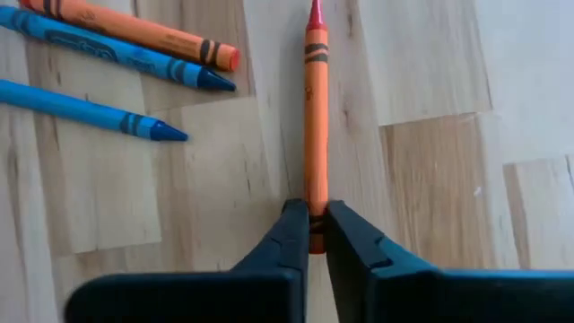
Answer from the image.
Estimate the distance that separates the orange crayon at (315, 117) and pixel (399, 178). I need it in m.

0.032

Looking at this photo, what's the depth of pixel (24, 235) (m)?

0.093

Can you tell how far the orange crayon at (315, 117) is from the camera (m)?

0.086

